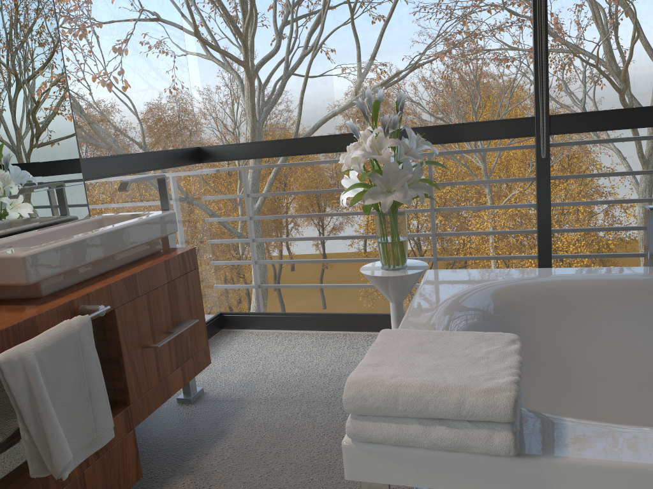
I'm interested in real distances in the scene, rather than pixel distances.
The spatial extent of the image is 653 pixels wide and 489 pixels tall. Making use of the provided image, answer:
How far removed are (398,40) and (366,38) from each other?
353 mm

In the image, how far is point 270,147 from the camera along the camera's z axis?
3.06 m

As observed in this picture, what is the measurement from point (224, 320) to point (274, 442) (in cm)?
139

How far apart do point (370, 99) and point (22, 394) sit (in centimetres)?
167

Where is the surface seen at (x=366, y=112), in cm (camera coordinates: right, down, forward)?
(17, -53, 236)

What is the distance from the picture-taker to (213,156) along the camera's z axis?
10.4 ft

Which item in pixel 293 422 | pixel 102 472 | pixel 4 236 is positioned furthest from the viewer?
pixel 293 422

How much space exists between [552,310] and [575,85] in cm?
266

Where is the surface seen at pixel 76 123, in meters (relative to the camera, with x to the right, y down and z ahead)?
(-5.96, -2.75, 13.50)

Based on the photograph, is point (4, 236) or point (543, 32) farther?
point (543, 32)

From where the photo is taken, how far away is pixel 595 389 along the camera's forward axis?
1.92 m

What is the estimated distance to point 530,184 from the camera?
3329 centimetres

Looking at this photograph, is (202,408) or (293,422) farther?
(202,408)

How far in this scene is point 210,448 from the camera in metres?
2.07

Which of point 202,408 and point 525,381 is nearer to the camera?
point 525,381

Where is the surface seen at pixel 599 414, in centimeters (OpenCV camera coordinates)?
(91, 59, 188)

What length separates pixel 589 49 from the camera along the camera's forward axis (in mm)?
4039

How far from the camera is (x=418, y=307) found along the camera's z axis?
186 cm

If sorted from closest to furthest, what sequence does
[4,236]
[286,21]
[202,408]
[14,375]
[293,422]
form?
[14,375], [4,236], [293,422], [202,408], [286,21]

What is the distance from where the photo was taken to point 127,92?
4.80 meters

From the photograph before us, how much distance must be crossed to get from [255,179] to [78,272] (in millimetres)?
14793

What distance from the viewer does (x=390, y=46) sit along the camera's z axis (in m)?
4.72

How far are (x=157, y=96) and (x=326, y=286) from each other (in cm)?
324
